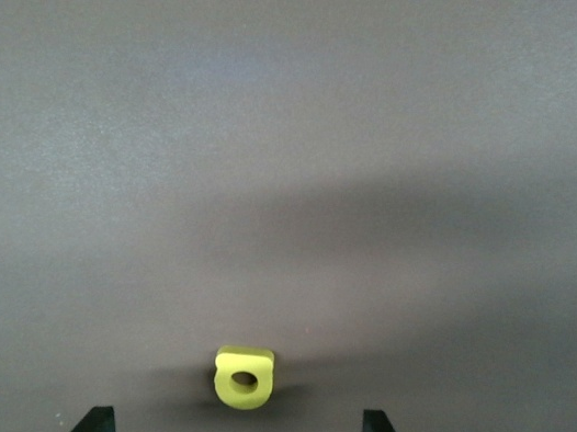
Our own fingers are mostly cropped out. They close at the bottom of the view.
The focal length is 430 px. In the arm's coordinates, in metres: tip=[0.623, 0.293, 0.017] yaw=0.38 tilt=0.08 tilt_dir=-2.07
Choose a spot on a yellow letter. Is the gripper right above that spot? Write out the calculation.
Yellow letter: at (244, 378)
Going straight down, the gripper lands at: (246, 400)
Gap right in the picture: about -0.001 m
Gap up in the picture: about 0.007 m
Picture right, in the arm's axes = (cos(yaw), sin(yaw)) = (cos(0.38), sin(0.38)) = (0.929, 0.371)
Picture up, in the arm's axes = (-sin(yaw), cos(yaw)) = (-0.371, 0.929)
Move = gap right * picture right + gap up * picture up = -0.001 * (0.929, 0.371) + 0.007 * (-0.371, 0.929) = (-0.004, 0.006) m
New position = tip + move = (0.623, 0.293) + (-0.004, 0.006) = (0.619, 0.299) m
Length of the move = sqrt((-0.004)^2 + 0.006^2) = 0.007 m
Lined up (within 0.02 m)? 0.007 < 0.02, so yes
